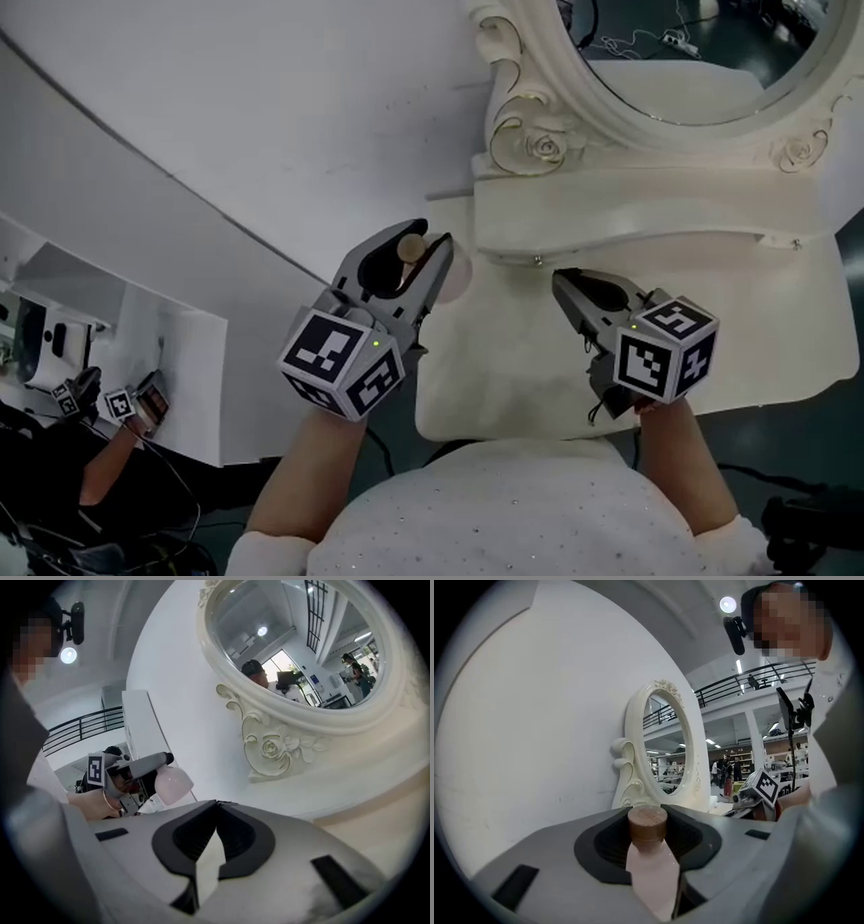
Prompt: Please compare pixel (x=646, y=703) and pixel (x=622, y=759) and say which is nearer to the camera.
A) pixel (x=622, y=759)
B) pixel (x=646, y=703)
Response: A

Prompt: whats closer to the camera pixel (x=693, y=676) or pixel (x=572, y=730)
A) pixel (x=693, y=676)
B) pixel (x=572, y=730)
Response: B

Prompt: Going by depth from the camera, is pixel (x=574, y=785) the nearer one relative to pixel (x=614, y=777)?
A) No
B) Yes
Response: B

Prompt: Is pixel (x=662, y=676) less than 30 cm from the camera?
A) Yes
B) No
Response: B

